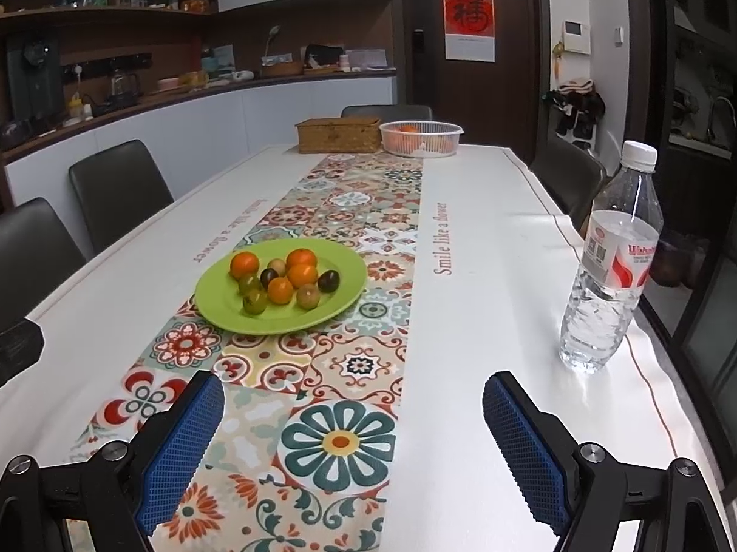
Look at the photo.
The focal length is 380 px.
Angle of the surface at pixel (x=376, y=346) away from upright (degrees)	90
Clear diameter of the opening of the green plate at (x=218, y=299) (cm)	20
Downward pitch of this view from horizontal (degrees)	32
